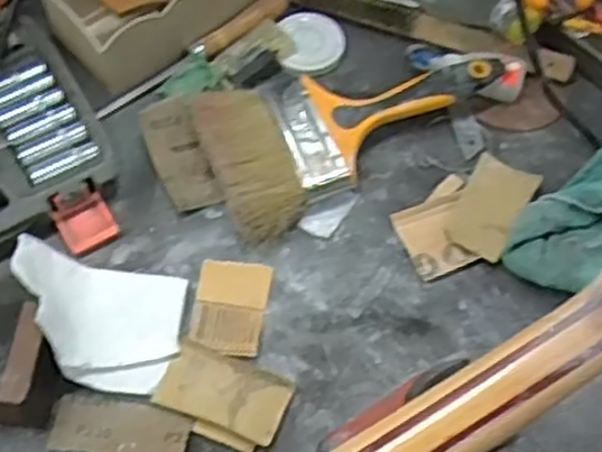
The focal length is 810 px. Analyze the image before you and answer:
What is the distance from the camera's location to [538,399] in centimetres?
45.0

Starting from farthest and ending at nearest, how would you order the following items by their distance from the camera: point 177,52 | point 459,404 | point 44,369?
point 177,52 > point 44,369 > point 459,404

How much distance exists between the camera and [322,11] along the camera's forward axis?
2.234 feet

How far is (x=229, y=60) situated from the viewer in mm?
643

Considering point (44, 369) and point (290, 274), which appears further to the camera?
point (290, 274)

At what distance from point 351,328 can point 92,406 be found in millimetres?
179

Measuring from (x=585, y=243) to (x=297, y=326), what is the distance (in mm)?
202

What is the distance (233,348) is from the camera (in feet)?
1.758

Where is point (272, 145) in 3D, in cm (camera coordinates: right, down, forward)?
(-2.0, -5.8, 58.5)

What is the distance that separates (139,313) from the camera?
0.546 meters

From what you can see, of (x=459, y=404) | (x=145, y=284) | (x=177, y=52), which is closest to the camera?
(x=459, y=404)

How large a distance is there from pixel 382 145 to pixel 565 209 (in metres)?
0.142

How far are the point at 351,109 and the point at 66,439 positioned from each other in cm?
30.8

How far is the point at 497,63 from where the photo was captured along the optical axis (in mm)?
630

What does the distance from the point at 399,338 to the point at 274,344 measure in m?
0.085

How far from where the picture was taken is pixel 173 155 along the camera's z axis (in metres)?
0.604

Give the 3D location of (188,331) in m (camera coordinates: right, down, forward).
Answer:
(-0.076, 0.071, 0.542)

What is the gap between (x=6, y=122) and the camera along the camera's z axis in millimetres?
590

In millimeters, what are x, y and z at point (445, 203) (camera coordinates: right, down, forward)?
(106, -16, 599)

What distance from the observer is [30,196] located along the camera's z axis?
22.09 inches

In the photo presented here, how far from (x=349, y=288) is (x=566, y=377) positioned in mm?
166

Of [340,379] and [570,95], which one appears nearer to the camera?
[340,379]

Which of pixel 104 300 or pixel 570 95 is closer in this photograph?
pixel 104 300
